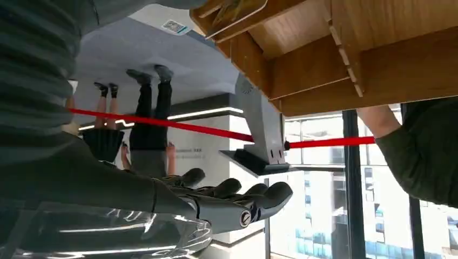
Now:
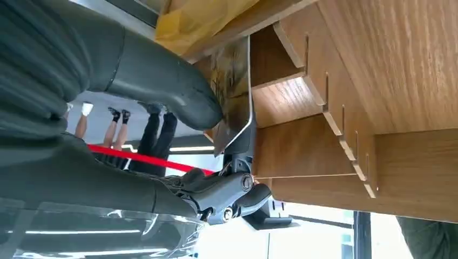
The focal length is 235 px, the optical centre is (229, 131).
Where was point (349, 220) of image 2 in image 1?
[340, 164]
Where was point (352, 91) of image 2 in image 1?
[344, 14]
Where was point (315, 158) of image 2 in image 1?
[317, 74]
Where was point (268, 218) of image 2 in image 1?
[267, 165]
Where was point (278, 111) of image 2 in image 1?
[285, 42]
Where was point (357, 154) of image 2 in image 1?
[350, 62]
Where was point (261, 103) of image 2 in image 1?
[270, 37]
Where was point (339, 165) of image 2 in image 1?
[336, 75]
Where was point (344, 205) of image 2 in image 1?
[340, 108]
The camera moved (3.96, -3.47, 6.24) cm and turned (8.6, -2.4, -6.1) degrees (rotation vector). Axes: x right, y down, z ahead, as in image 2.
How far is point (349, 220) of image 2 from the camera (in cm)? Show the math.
In image 1: (340, 164)
Lens distortion: small
With the camera's turn undone = (340, 164) rotated by (-8.6, 2.4, 6.1) degrees = (350, 215)
Disparity in y = 215 - 220 = -5 px, too small to triangulate
Estimated depth ~ 311.3 cm
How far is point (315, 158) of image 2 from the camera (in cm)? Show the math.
In image 1: (317, 74)
Lens distortion: small
With the camera's turn undone = (317, 74) rotated by (-8.6, 2.4, 6.1) degrees = (330, 120)
Disparity in y = 120 - 158 = -38 px
Pixels from centre = 120 - 131 = -11 px
Depth = (focal length * move down - pixels from centre * move ahead) / disparity = (235 * (-3.47) - (-11) * 6.24) / (-38) = (-815.45 - (-68.64)) / (-38) = -746.81 / (-38) = 19.7 cm
